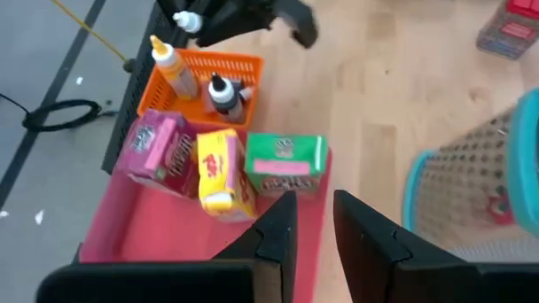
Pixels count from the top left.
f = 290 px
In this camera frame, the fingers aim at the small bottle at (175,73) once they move up.
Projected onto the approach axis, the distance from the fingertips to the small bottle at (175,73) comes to 0.291 metres.
